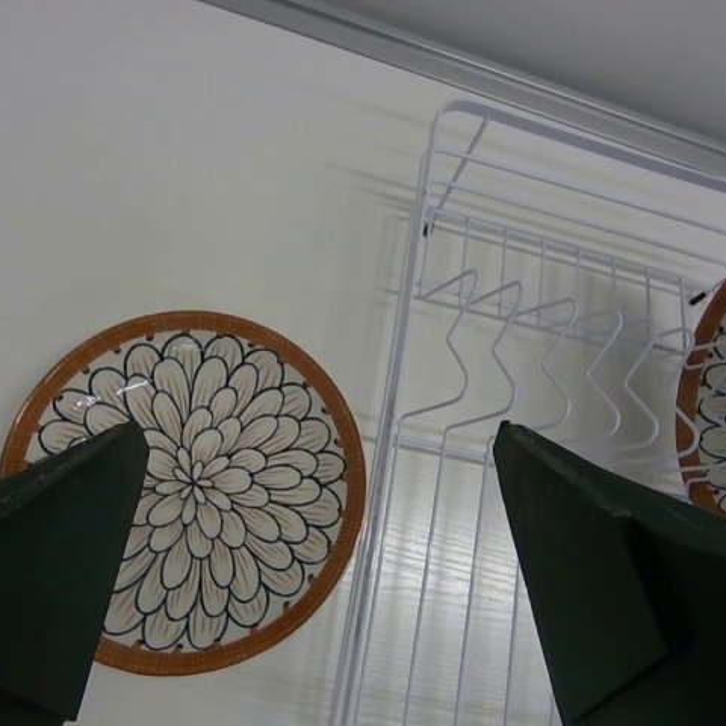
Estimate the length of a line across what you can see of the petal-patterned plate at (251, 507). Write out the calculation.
Actual size ≈ 20.5 cm
Opposite edges: (115, 327), (278, 641)
Apparent size = √((278 - 115)² + (641 - 327)²) = 354 px
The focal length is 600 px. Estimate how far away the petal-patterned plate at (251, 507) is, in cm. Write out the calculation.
Distance from the camera = focal length × actual size / apparent size = 600 × 20.5 / 354 = 34.7 cm
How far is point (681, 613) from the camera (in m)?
0.07
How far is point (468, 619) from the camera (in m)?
0.38
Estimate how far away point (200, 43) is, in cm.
46.0
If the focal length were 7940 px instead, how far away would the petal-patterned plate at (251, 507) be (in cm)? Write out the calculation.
Distance from the camera = focal length × actual size / apparent size = 7940 × 20.5 / 354 = 459.8 cm
